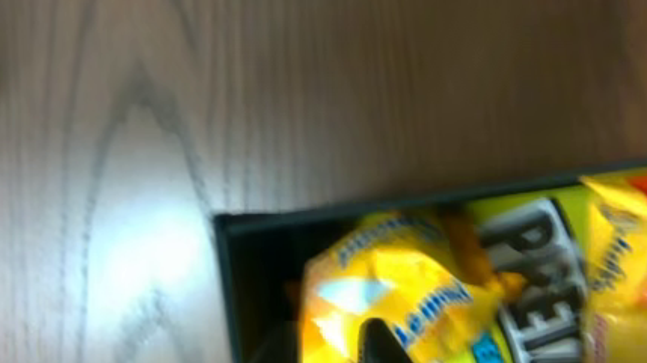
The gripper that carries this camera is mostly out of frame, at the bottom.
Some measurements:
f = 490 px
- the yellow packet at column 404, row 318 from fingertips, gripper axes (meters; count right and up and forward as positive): 0.02, -0.02, 0.04
